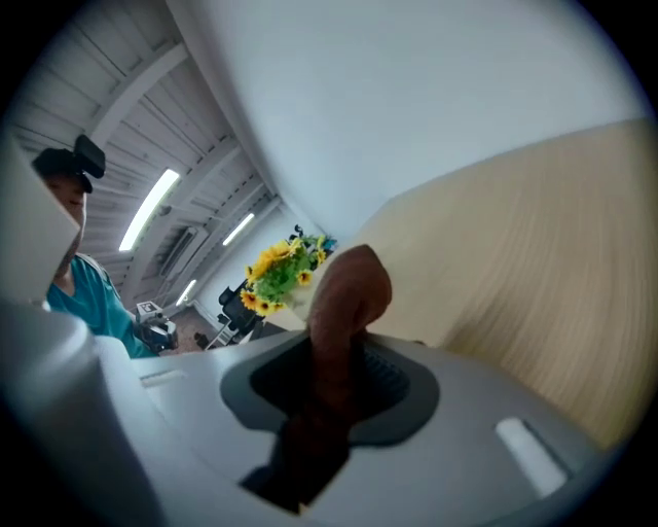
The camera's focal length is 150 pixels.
Who's closer to the camera, the spot at pixel column 350, row 294 or the spot at column 234, row 286?
the spot at pixel column 350, row 294
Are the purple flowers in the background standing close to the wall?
The flowers in the background are yellow, not purple.
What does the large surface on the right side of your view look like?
It is a pale, light wood-coloured surface with a fine grain, next to a white wall.
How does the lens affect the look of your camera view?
Wide fisheye distortion with dark corners
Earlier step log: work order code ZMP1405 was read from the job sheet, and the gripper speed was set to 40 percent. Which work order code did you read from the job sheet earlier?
ZMP1405
Identify whichever of the spot at column 252, row 257 and the spot at column 214, row 182 lies farther from the camera.
the spot at column 252, row 257
Estimate, in the real 3D scene, the distance from the spot at column 214, row 182 to the spot at pixel column 350, row 294.
around 365 centimeters
Give the depth of the spot at column 300, row 256 relative to the camera.
around 30 centimeters
